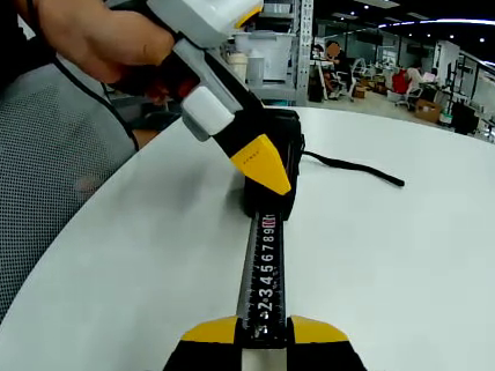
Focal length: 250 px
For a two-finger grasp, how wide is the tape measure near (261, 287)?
25 mm.

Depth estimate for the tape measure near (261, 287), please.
139 mm.

